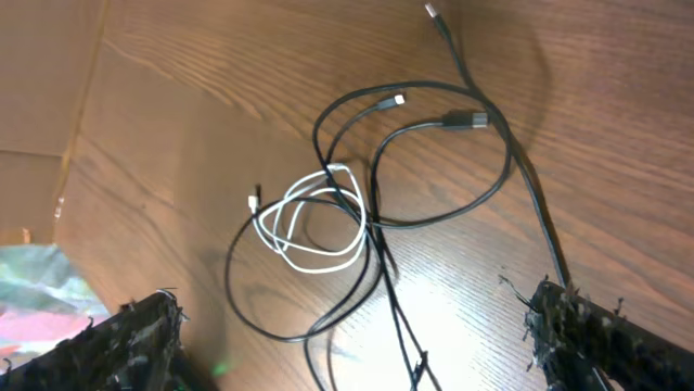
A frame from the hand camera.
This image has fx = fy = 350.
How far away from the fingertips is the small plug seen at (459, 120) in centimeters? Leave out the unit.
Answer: 27.5
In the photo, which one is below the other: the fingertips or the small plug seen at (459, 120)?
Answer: the fingertips
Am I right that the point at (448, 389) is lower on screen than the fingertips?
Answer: yes
